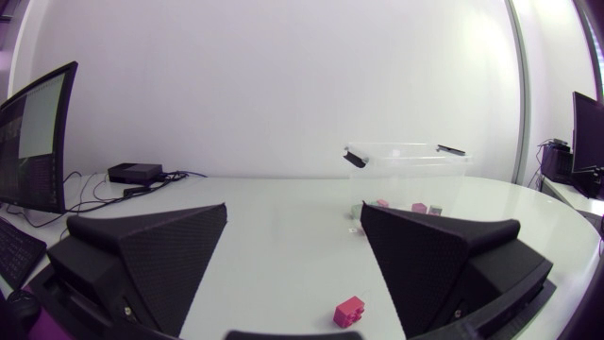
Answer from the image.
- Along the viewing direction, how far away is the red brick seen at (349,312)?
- It's about 193 millimetres away.
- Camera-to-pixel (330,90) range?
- Its depth is about 750 millimetres.
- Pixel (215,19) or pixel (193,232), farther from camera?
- Pixel (215,19) is further away.
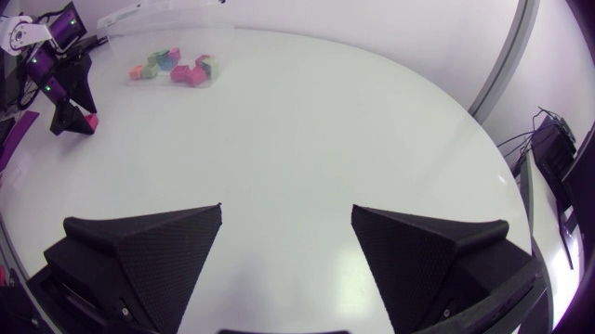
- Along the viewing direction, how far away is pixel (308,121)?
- It's about 334 millimetres away.
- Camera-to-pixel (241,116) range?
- Its depth is about 324 millimetres.
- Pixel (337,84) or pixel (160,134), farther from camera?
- Pixel (337,84) is further away.
